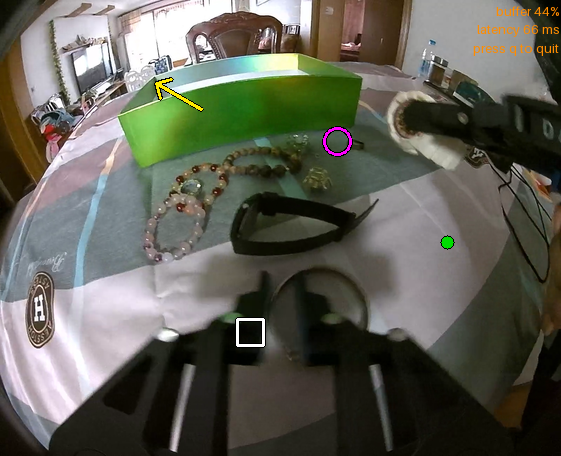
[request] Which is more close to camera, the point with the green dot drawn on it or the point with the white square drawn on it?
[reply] the point with the white square drawn on it
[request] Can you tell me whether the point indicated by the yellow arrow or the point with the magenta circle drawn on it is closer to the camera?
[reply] the point with the magenta circle drawn on it
